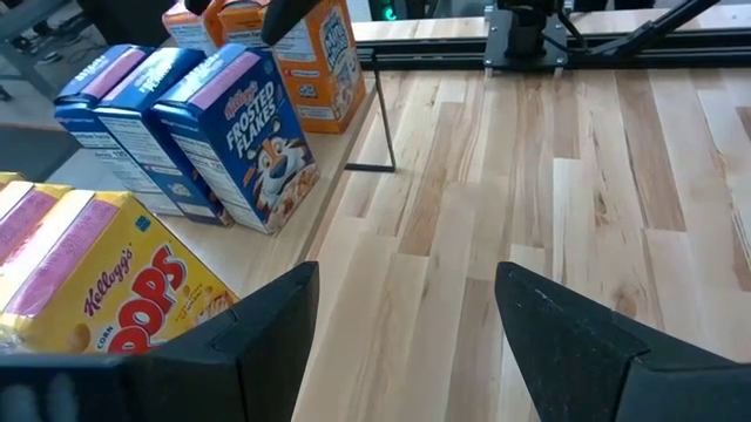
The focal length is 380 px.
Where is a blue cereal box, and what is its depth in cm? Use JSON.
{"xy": [225, 110], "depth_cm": 22.9}
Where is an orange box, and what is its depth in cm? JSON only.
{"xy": [196, 33], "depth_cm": 31.6}
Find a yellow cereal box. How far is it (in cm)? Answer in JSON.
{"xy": [108, 288], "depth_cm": 17.0}
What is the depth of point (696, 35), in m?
0.572
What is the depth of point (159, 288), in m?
0.196
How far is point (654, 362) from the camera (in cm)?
5.6
